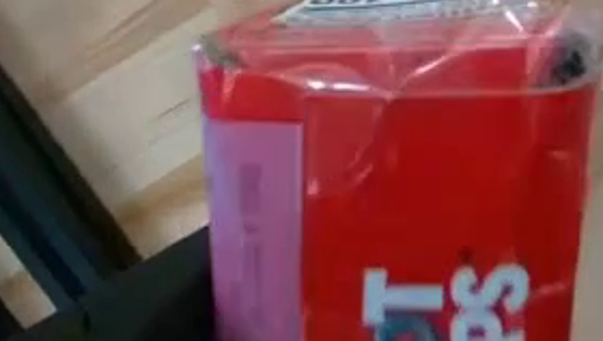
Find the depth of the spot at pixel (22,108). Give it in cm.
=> Close to 21.6 cm.
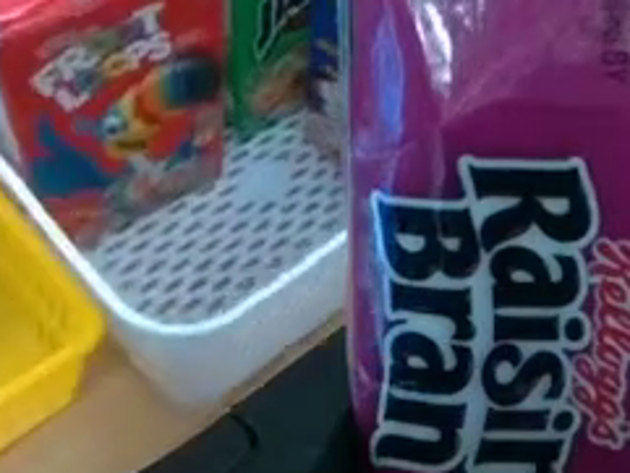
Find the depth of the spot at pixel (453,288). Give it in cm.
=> Close to 6.9 cm.
